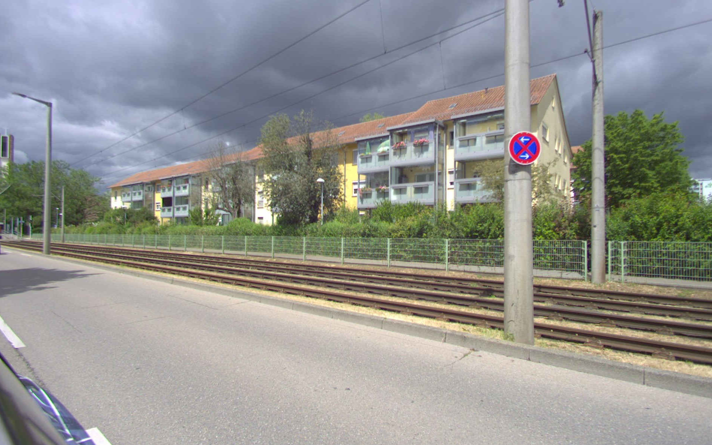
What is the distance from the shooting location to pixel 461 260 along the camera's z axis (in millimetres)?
15308

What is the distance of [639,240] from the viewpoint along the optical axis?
968 centimetres

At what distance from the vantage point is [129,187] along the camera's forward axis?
56784 millimetres

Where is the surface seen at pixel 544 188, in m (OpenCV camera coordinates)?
(8.52, -1.48, 17.11)

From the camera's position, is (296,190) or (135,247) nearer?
(296,190)

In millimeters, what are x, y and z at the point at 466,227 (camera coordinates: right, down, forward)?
(4393, 209, 15016)

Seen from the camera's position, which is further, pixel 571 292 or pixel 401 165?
pixel 401 165

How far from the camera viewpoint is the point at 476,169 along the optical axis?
2398 centimetres

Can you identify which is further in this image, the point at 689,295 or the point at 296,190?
the point at 296,190

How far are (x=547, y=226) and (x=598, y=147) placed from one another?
1305 inches

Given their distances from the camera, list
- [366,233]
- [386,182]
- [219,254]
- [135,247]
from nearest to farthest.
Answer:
[366,233] → [219,254] → [386,182] → [135,247]

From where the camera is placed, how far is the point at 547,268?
36.5 feet

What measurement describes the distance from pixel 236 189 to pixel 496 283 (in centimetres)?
2262

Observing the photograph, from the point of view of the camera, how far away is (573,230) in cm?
1255

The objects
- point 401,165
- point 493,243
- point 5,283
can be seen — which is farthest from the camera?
point 401,165

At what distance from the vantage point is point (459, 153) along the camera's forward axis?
2282 centimetres

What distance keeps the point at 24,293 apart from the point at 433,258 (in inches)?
528

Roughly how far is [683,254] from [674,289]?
2369 millimetres

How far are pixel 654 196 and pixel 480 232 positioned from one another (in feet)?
17.6

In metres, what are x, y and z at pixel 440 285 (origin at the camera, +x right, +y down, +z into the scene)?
(2.27, 1.64, 10.06)

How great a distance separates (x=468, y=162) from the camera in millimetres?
24203

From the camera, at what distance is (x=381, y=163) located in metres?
27.7

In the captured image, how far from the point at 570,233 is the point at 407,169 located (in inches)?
606
